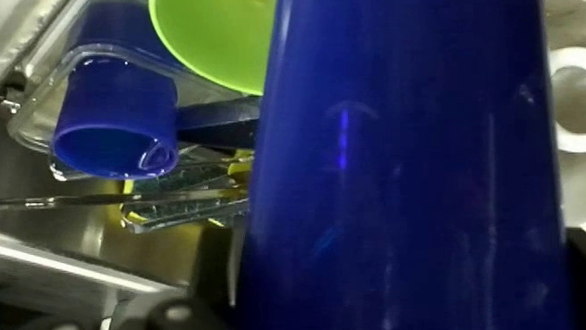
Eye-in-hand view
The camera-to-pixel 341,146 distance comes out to 5.2 inches.
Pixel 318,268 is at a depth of 4.9 inches.
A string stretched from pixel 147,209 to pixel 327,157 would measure 16.9 inches.
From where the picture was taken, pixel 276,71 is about 6.1 inches away.
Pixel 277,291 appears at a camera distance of 5.1 inches.
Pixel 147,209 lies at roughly 21.3 inches from the camera.
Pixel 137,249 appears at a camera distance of 23.1 inches.
